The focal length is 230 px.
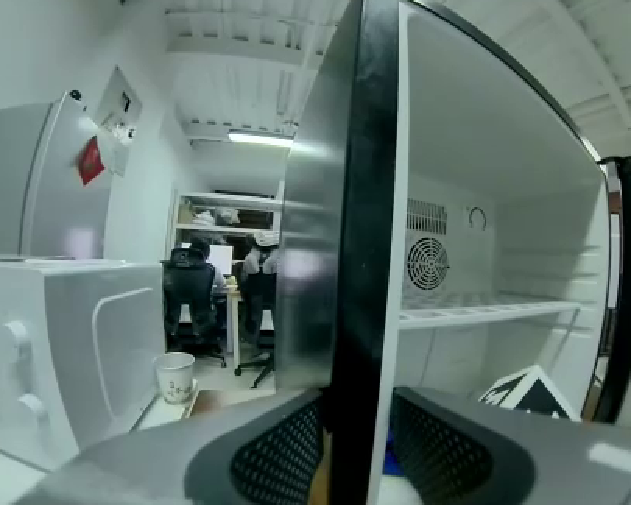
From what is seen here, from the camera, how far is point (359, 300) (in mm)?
95

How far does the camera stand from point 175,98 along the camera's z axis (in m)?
2.56

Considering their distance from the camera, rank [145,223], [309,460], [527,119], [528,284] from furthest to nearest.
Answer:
[145,223], [528,284], [527,119], [309,460]

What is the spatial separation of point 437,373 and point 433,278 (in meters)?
0.17

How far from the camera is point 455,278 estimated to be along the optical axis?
34.3 cm

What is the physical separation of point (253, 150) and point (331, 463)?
4.04 m

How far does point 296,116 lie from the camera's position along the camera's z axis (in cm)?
285.0

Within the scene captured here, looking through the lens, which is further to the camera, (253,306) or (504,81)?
(253,306)

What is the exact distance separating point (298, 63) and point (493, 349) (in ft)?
8.02

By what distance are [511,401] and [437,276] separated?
0.25 m

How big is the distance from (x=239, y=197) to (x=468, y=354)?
3.21m

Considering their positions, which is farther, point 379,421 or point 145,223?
point 145,223

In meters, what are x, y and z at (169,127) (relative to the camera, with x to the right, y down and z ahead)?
(-1.805, -1.520, 2.547)

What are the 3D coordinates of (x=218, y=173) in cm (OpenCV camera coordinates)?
(-158.7, -128.2, 372.2)

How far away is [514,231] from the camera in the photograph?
0.33 metres

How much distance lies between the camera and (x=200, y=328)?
6.956 ft

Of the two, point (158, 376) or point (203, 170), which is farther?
point (203, 170)

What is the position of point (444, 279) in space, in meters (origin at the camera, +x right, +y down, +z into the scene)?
(0.204, 0.042, 0.335)

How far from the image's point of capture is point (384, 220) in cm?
9.0

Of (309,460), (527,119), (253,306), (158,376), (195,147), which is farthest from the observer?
(195,147)

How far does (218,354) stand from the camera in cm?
242.2

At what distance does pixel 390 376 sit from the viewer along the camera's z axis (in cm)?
9.4

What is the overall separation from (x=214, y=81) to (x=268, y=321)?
2.63 meters
